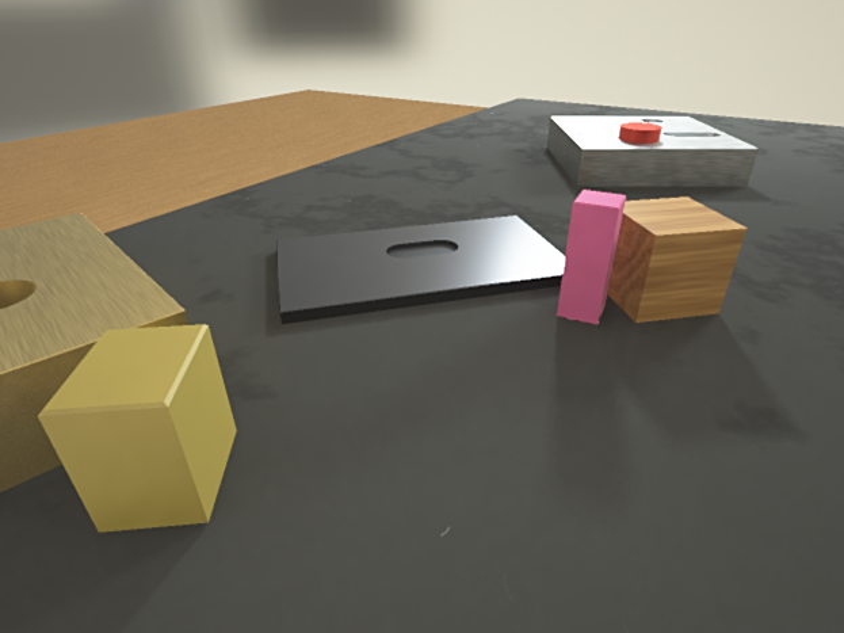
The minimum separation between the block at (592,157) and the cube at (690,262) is 19.6 cm.
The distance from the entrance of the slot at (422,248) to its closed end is 0.4 cm.
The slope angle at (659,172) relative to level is 90 deg.
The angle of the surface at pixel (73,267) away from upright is 90 deg.
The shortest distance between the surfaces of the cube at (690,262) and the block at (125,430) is 21.8 cm.
